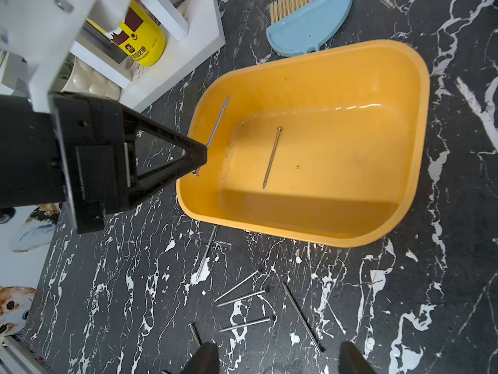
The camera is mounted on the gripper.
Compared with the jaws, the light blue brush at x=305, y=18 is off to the right.
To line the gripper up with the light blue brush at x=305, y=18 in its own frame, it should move 4 cm to the right and 16 cm up.
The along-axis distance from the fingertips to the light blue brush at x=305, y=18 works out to 35 cm.
